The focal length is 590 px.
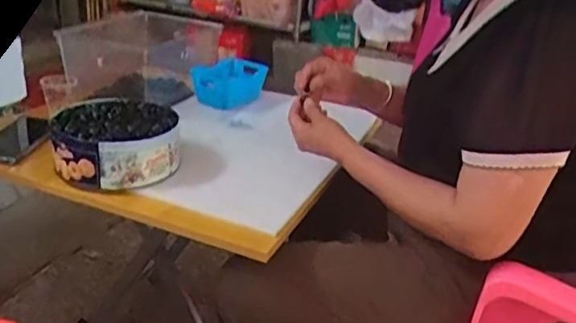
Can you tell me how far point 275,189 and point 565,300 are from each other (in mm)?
521

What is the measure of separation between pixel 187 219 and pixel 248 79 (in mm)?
426

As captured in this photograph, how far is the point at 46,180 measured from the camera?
33.54 inches

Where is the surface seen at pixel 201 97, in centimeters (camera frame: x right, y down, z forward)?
(-16.3, -12.1, 111.2)

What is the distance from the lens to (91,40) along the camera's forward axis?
1135 millimetres

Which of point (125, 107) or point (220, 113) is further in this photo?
point (220, 113)

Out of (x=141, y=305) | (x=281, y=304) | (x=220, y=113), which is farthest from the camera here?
(x=141, y=305)

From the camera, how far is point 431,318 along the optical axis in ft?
2.619

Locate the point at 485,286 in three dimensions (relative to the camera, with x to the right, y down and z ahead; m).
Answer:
(0.247, 0.156, 0.736)

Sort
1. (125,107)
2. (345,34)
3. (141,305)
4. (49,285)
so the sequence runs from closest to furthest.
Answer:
(125,107), (141,305), (49,285), (345,34)

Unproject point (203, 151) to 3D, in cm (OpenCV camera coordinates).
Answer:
(-15.8, -1.9, 109.5)

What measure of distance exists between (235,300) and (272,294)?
0.050 metres

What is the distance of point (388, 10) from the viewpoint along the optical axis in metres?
2.184

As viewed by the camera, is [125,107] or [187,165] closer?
[125,107]

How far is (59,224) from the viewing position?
4.965 ft

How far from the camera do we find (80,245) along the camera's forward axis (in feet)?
4.879

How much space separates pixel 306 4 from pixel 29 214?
4.182 ft

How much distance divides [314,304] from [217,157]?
386 millimetres

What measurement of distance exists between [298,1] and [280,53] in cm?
23.7

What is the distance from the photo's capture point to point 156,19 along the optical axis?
4.020ft

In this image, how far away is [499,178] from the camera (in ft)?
2.341

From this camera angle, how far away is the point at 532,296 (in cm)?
70.8

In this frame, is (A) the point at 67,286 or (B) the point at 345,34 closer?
(A) the point at 67,286
